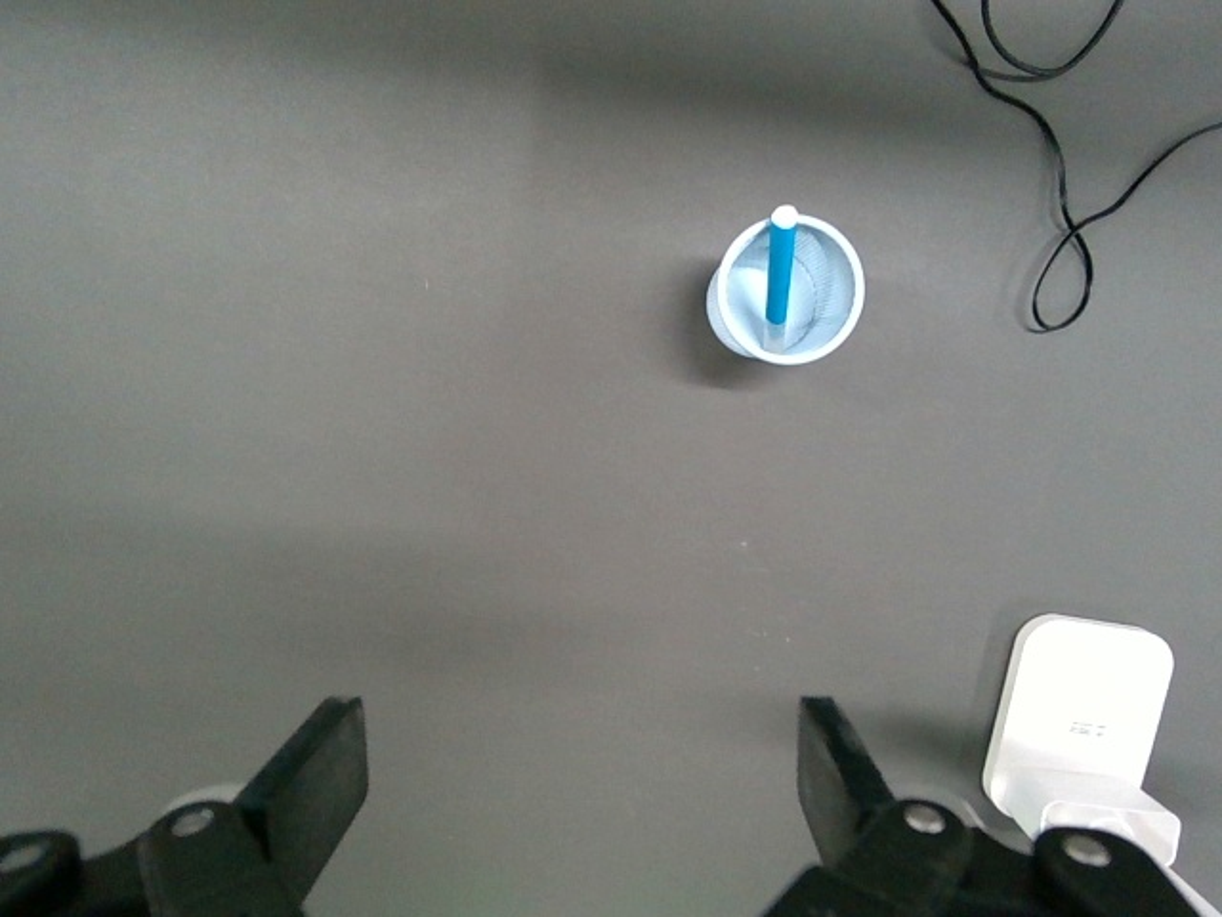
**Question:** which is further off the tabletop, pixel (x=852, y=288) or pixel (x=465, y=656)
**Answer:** pixel (x=852, y=288)

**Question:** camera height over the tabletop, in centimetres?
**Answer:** 55.6 centimeters

